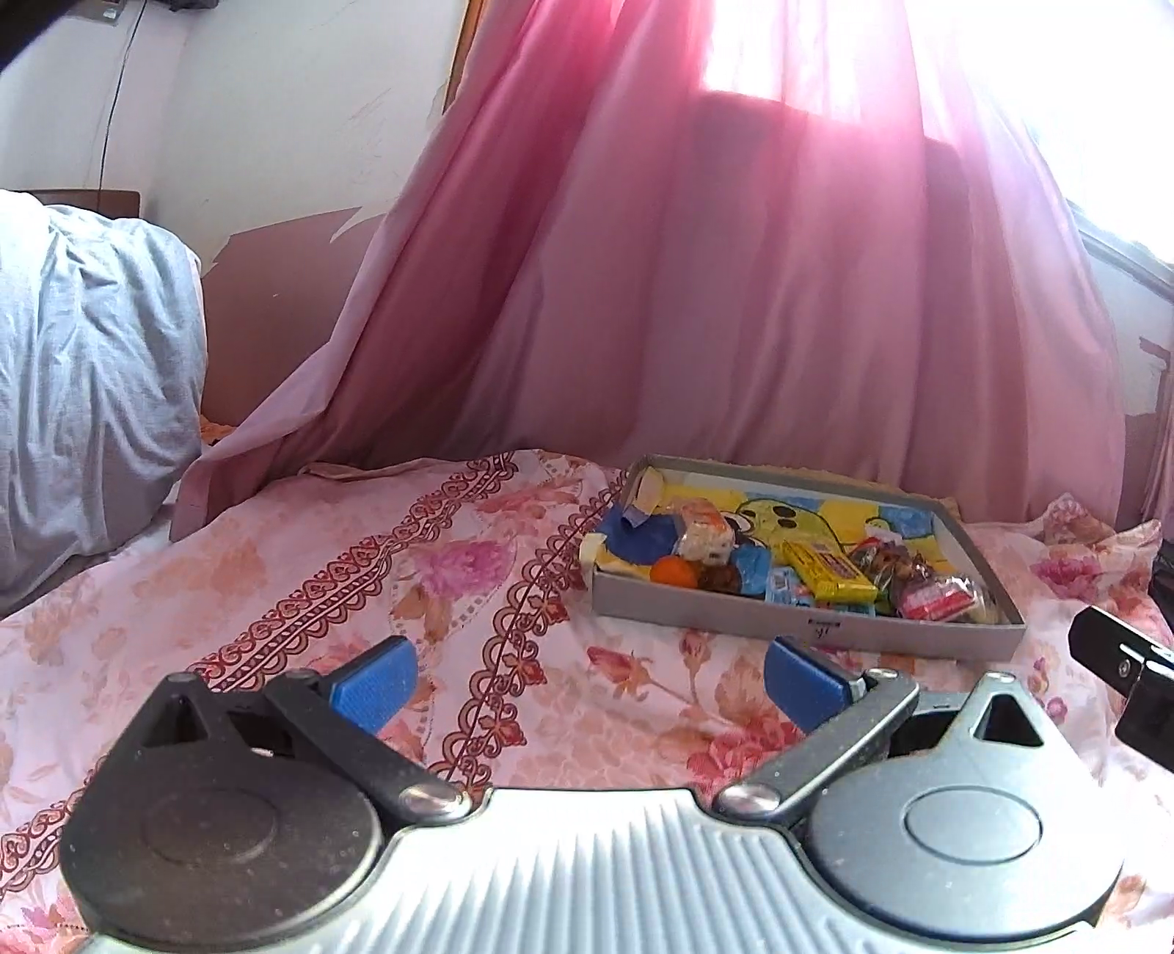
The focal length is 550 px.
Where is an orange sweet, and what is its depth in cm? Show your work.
Location: (676, 571)
Opposite edges: (651, 567), (699, 574)
Apparent span = sqrt((699 - 651)**2 + (574 - 567)**2) = 49 px
True span ~ 3.7 cm
Distance from the camera = focal length * true span / apparent span = 550 * 3.7 / 49 = 41.5 cm
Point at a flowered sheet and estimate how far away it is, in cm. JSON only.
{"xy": [367, 573], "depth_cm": 45.5}
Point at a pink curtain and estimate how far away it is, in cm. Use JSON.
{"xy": [698, 294], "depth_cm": 67.3}
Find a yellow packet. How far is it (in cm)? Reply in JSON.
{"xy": [826, 569], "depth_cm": 39.6}
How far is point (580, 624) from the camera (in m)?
0.388
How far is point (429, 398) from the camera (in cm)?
71.3
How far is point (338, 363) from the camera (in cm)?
48.6
